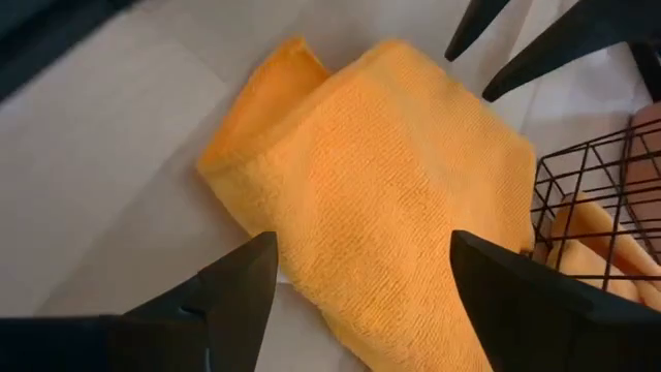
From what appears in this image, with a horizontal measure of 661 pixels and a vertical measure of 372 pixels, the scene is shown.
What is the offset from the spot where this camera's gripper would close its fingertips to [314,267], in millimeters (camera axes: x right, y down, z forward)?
(-17, 10, 12)

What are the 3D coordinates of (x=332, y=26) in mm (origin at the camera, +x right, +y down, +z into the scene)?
(0, -82, 171)

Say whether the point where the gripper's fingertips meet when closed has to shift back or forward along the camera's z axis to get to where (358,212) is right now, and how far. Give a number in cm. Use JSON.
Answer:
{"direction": "forward", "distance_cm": 2.4}

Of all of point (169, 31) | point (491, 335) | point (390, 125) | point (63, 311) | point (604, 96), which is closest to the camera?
point (491, 335)

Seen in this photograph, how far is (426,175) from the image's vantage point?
160mm

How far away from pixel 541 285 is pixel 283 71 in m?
0.121

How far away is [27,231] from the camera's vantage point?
100 millimetres

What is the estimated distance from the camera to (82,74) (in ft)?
0.362

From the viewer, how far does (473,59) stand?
0.796 ft

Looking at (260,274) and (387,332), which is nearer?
(260,274)

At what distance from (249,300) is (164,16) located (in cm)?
11.1

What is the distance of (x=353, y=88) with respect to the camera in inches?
5.57

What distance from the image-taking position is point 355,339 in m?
0.134

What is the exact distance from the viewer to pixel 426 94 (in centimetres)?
17.7

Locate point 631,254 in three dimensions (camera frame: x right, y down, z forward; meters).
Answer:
(0.193, 0.043, 0.215)

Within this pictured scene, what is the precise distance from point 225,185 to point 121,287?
0.161 ft

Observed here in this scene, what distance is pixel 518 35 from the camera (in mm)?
285

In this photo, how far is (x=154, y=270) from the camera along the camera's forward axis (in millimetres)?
118

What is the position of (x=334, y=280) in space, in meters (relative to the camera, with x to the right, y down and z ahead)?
(0.001, 0.034, 0.124)

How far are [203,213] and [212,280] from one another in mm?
64

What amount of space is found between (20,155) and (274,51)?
3.87 inches

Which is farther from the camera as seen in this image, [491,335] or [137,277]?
[137,277]

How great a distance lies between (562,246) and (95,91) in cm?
25.7

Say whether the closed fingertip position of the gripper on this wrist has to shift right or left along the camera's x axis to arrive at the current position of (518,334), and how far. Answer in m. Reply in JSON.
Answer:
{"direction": "right", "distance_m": 0.030}

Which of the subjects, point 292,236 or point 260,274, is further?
point 292,236

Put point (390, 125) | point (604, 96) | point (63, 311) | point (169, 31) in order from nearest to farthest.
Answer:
point (63, 311)
point (169, 31)
point (390, 125)
point (604, 96)

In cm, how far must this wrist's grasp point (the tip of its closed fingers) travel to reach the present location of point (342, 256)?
2.0
